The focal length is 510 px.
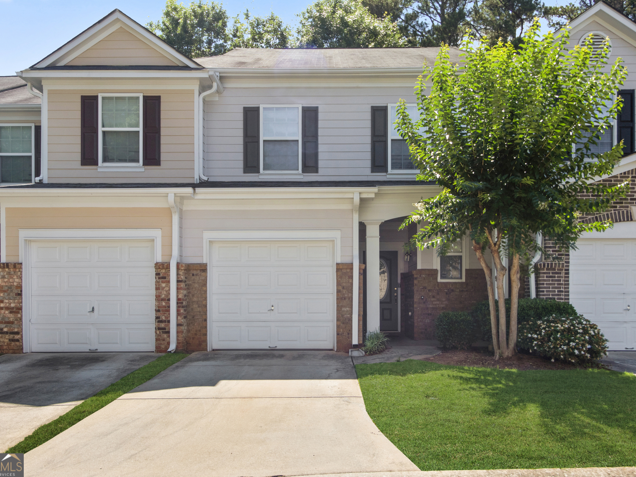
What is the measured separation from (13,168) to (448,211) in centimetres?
1054

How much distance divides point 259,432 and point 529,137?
5837 mm

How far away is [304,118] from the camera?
1170 centimetres

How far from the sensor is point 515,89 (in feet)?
26.3

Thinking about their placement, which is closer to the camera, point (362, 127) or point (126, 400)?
point (126, 400)

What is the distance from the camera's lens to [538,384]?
23.4 ft

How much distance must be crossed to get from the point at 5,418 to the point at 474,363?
22.5ft

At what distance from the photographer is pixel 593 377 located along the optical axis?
758cm

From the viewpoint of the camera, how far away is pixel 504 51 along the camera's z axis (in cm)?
826

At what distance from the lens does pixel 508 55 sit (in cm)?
837

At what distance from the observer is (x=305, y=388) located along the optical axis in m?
7.39

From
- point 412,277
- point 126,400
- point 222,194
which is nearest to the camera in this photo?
point 126,400

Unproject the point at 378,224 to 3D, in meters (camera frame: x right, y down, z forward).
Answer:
(1.28, -0.30, 10.90)

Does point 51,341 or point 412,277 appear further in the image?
point 412,277

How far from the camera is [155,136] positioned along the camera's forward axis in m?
10.9

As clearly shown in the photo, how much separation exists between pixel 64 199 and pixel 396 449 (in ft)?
27.0

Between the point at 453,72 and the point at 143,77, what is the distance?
6.37 meters

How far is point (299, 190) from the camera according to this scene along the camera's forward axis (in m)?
10.0

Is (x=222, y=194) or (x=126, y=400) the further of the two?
(x=222, y=194)

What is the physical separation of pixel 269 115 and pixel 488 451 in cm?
878

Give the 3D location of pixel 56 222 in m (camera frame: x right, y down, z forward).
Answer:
(-5.23, -0.32, 10.15)

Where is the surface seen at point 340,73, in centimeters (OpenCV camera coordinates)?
(51, -372, 1154)

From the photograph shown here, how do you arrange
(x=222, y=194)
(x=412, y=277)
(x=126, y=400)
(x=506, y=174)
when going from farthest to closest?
1. (x=412, y=277)
2. (x=222, y=194)
3. (x=506, y=174)
4. (x=126, y=400)
